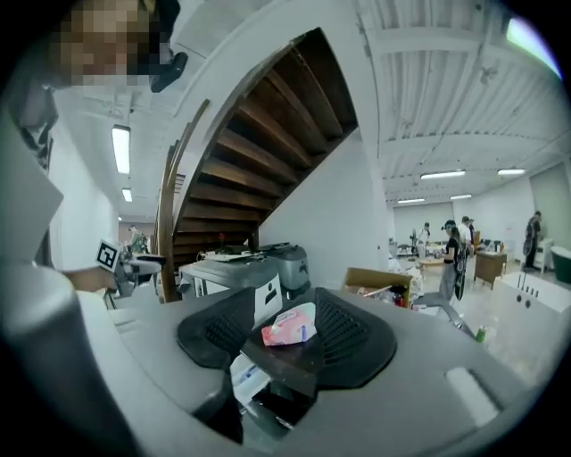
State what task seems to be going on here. A gripper seems to be picking up or holding a small pink and white packet.
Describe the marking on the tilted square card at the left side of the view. It has a black and white square marker pattern, like a printed fiducial tag.
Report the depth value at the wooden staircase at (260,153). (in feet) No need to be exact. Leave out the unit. 4
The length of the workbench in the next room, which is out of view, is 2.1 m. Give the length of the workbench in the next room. 2.1 m
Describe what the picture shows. A wide fisheye view shows black gripper fingers around a pink and white packet, with a wooden staircase behind and several people standing in a bright white workspace to the right.
